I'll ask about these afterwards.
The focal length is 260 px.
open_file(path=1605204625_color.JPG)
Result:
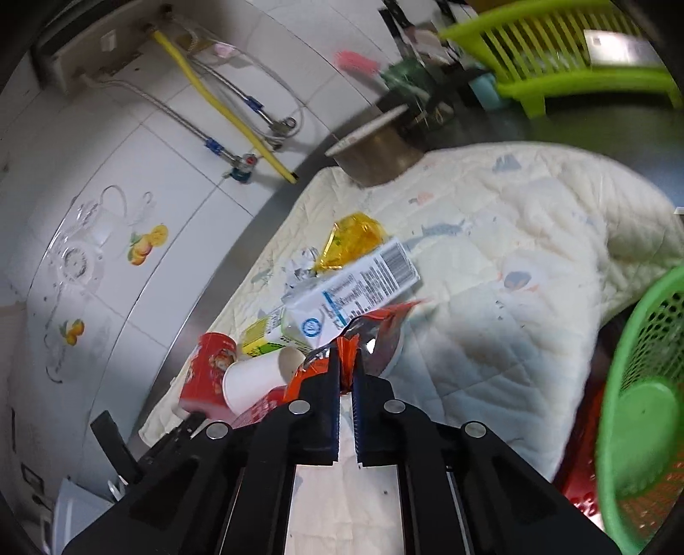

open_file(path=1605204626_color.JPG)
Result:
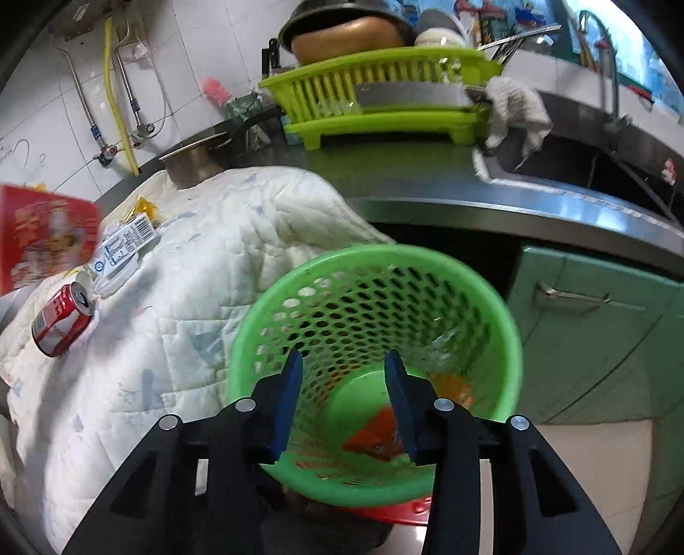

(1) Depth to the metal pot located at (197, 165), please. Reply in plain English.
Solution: About 480 mm from the camera.
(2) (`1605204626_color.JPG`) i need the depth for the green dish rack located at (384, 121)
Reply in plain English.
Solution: About 378 mm from the camera.
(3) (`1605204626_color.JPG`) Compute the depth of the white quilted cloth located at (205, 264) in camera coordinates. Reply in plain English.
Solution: Maybe 252 mm.
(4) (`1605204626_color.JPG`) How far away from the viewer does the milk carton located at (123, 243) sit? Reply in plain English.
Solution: That's 264 mm.
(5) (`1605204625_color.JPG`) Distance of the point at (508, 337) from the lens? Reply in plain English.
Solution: Roughly 150 mm from the viewpoint.
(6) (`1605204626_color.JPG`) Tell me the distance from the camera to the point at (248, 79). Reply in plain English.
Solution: 622 mm, roughly.
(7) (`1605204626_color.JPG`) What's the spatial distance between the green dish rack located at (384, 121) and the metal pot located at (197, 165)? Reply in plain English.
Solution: 411 mm or so.
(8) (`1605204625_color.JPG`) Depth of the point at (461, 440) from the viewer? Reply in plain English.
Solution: 63 mm, roughly.
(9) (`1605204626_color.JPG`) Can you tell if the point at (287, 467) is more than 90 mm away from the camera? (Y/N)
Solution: Y.
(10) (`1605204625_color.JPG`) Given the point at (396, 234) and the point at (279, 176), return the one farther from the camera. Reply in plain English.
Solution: The point at (279, 176), I'd say.
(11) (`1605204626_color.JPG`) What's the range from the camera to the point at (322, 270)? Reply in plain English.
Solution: Close to 317 mm.
